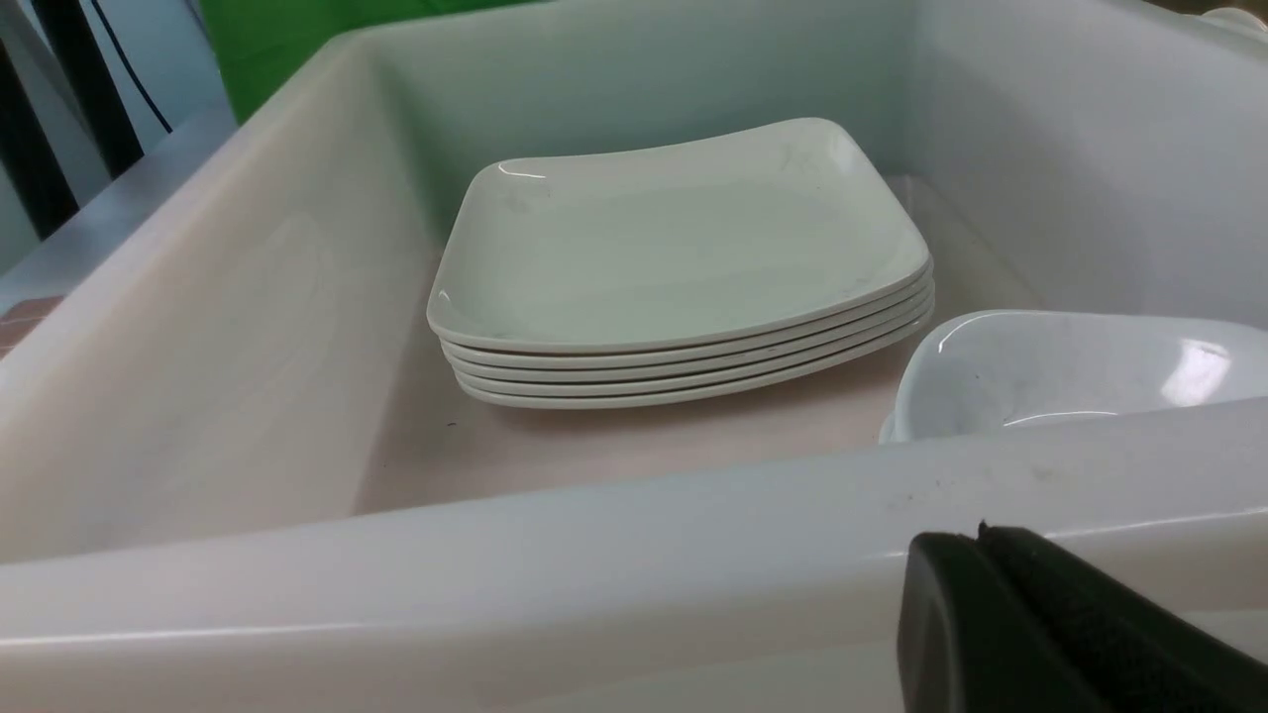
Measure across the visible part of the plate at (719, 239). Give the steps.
Physical span: about 23.7 cm
Edges: (437, 276), (902, 209)
Span in pixels = sqrt((902 - 437)^2 + (276 - 209)^2) = 470 px
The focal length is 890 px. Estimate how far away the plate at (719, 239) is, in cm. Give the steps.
Depth = focal length * physical span / span in pixels = 890 * 23.7 / 470 = 44.9 cm
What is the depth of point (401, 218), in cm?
52.7
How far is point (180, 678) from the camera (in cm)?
14.4
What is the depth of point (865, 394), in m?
0.409
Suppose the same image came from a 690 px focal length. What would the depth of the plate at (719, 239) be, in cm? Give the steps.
Depth = focal length * physical span / span in pixels = 690 * 23.7 / 470 = 34.8 cm
